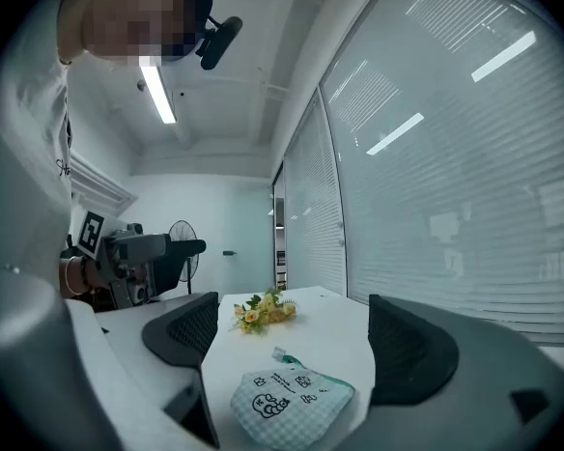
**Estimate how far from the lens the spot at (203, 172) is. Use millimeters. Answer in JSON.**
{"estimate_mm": 2636}

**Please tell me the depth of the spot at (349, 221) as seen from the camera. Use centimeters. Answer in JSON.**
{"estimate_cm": 69.3}

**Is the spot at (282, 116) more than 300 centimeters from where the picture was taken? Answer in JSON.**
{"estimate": false}

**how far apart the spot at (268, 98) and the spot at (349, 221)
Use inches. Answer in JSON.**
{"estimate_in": 101.9}

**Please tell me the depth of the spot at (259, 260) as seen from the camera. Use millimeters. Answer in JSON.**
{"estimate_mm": 2564}

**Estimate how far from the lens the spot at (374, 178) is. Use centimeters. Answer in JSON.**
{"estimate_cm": 52.8}

